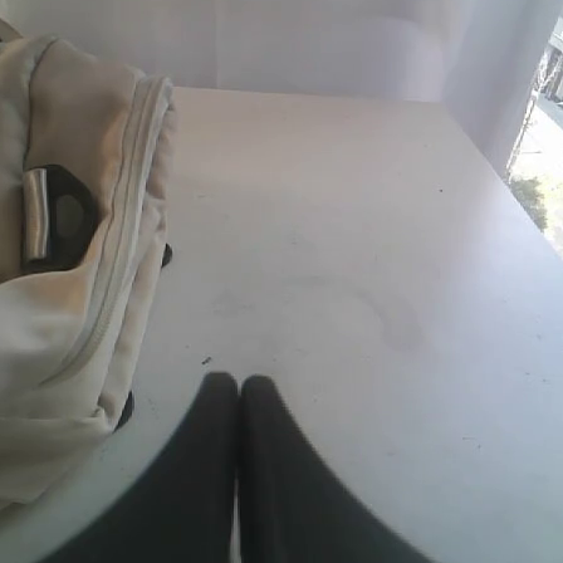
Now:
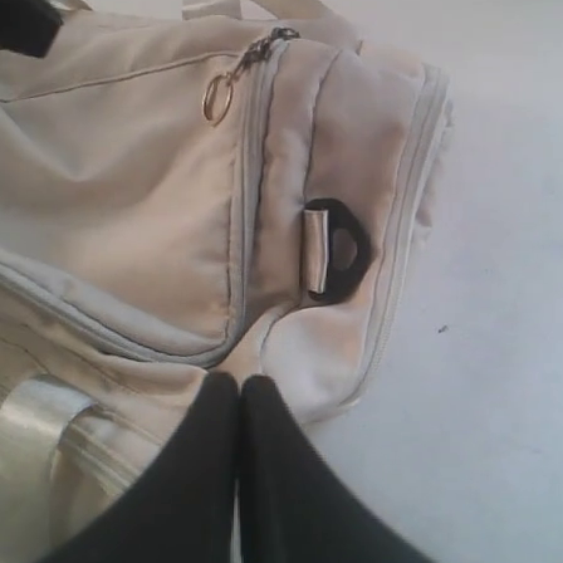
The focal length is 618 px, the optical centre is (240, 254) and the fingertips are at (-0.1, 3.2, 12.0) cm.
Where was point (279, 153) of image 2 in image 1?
out of view
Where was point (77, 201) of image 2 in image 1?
out of view
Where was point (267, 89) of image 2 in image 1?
out of view
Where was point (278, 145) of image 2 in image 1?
out of view
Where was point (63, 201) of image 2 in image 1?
out of view
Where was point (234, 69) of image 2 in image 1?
out of view
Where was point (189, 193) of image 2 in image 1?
out of view
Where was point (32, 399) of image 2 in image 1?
out of view
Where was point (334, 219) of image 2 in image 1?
[56, 184]
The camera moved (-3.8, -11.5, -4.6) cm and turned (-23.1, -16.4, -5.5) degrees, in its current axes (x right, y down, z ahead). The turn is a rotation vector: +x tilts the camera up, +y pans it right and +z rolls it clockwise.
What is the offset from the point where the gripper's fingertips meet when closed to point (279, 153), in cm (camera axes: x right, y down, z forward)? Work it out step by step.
Match in image 1: out of view, so can't triangulate
Depth by eye: about 27.5 cm
Right of the camera = (x - centre x) * depth / focal length = (279 - 240) * 27.5 / 618 = 1.7 cm
Down from the camera = (y - centre y) * depth / focal length = (153 - 254) * 27.5 / 618 = -4.5 cm
From the fingertips = (right, down, depth) - fingertips = (1.7, -4.5, 27.5) - (-0.1, 3.2, 12.0) = (1.8, -7.7, 15.5) cm
If I closed now, would that point be between the fingertips? no
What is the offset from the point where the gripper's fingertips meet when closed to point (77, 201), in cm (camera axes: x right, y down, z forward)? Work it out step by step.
Match in image 1: out of view, so can't triangulate
Depth by eye: about 33.0 cm
Right of the camera = (x - centre x) * depth / focal length = (77 - 240) * 33.0 / 618 = -8.7 cm
Down from the camera = (y - centre y) * depth / focal length = (201 - 254) * 33.0 / 618 = -2.8 cm
From the fingertips = (right, down, depth) - fingertips = (-8.7, -2.8, 33.0) - (-0.1, 3.2, 12.0) = (-8.6, -6.0, 21.0) cm
If I closed now, would that point be between the fingertips? no
